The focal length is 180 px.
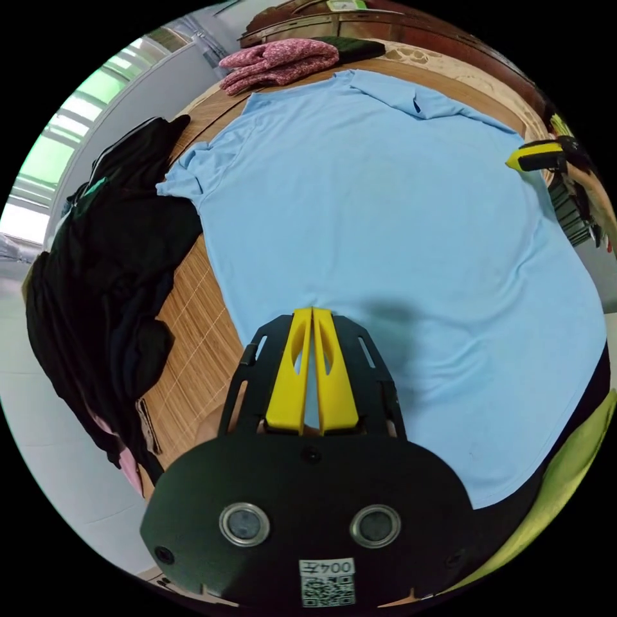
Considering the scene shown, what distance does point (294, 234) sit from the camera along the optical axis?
0.20 m

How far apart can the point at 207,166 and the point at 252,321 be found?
30.9 cm

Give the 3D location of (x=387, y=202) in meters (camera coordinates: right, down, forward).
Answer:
(0.085, -0.126, 0.169)

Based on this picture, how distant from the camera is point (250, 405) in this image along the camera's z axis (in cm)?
6.5

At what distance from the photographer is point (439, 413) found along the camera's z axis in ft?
0.47

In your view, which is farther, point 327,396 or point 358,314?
point 358,314

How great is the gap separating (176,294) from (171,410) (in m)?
0.21

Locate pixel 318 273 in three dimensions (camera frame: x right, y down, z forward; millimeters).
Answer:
(8, -43, 185)

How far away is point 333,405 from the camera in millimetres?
67

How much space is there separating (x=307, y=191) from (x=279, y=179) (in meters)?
0.06

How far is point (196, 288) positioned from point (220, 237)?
0.282 feet

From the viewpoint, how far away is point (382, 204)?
0.17 metres

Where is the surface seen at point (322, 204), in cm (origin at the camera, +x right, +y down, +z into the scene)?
(1.4, -12.9, 19.0)

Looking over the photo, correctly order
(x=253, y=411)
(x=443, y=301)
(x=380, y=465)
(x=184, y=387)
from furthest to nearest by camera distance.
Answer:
(x=184, y=387) > (x=443, y=301) > (x=253, y=411) > (x=380, y=465)

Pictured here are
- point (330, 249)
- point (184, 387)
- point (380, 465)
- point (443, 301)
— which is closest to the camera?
point (380, 465)

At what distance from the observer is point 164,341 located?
23.8 cm

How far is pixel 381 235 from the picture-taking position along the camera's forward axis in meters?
0.17

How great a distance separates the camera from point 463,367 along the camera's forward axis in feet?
0.45

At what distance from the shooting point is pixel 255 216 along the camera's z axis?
215 mm

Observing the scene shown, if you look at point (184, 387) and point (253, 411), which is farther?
point (184, 387)

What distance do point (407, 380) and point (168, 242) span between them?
0.42 meters

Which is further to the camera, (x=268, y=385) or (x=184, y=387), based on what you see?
(x=184, y=387)

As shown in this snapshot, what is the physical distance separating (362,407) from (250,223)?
240 mm
